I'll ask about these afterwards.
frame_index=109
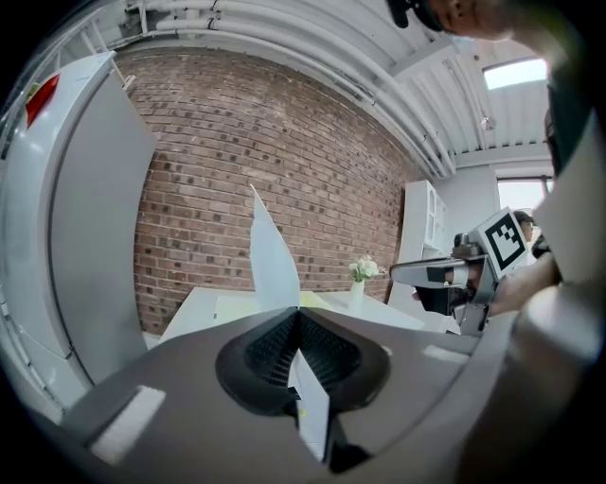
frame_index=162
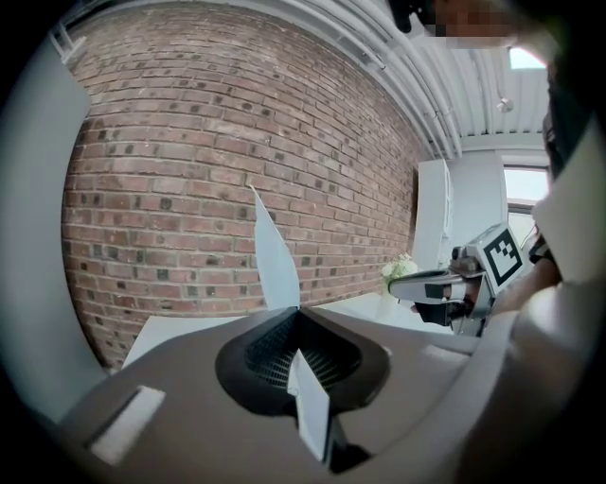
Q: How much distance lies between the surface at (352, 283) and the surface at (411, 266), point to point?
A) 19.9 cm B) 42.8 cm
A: B) 42.8 cm
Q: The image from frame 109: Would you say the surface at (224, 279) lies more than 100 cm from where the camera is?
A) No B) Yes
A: A) No
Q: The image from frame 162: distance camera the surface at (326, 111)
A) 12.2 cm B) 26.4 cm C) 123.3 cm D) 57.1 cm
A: D) 57.1 cm
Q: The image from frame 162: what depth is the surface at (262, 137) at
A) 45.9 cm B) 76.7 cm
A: A) 45.9 cm
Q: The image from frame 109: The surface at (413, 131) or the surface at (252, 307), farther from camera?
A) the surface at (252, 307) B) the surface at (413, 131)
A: B) the surface at (413, 131)
